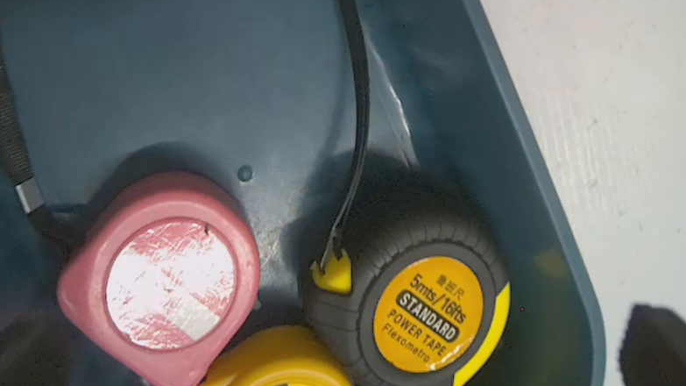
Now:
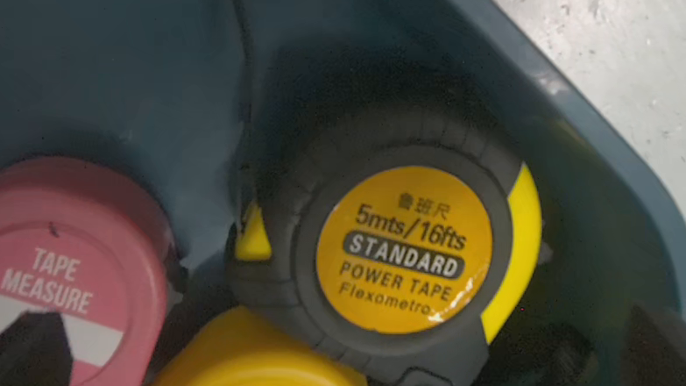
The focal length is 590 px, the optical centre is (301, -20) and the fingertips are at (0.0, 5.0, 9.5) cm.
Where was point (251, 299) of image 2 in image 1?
[319, 318]
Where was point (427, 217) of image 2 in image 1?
[450, 295]
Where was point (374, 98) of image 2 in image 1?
[445, 207]
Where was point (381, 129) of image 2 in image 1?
[440, 229]
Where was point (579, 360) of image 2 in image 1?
out of view
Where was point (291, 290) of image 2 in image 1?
[354, 319]
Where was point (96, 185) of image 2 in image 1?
[235, 205]
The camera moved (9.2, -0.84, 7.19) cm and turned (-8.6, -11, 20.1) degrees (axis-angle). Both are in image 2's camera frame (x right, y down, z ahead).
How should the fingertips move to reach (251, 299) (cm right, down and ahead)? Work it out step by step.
Same point in image 1: (319, 318)
Lens distortion: small
Without the rotation = (319, 318) rotated by (8.6, 11, -20.1) degrees = (526, 177)
Shift in x = 526 - 251 = 275 px
Pixels from centre = 526 - 301 = 225 px
Depth = (focal length * move right - pixels from centre * move ahead) / shift = (590 * 9.2 - 225 * 7.19) / 275 = (5428 - 1617.75) / 275 = 3810.25 / 275 = 13.9 cm
Right of the camera ~ -1.2 cm
Down from the camera ~ 7.0 cm
From the fingertips = (right, down, depth) - fingertips = (-1.2, 7.0, 13.9) - (0.0, 5.0, 9.5) = (-1.2, 2.0, 4.4) cm
Between the fingers? no
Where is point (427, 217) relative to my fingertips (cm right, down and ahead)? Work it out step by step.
Same point in image 1: (450, 295)
Lens distortion: small
Without the rotation = (450, 295) rotated by (8.6, 11, -20.1) degrees = (652, 122)
Shift in x = 652 - 427 = 225 px
Pixels from centre = 652 - 301 = 351 px
Depth = (focal length * move right - pixels from centre * move ahead) / shift = (590 * 9.2 - 351 * 7.19) / 225 = (5428 - 2523.69) / 225 = 2904.31 / 225 = 12.9 cm
Right of the camera ~ 2.7 cm
Down from the camera ~ 4.8 cm
From the fingertips = (right, down, depth) - fingertips = (2.7, 4.8, 12.9) - (0.0, 5.0, 9.5) = (2.7, -0.2, 3.4) cm
Between the fingers? no
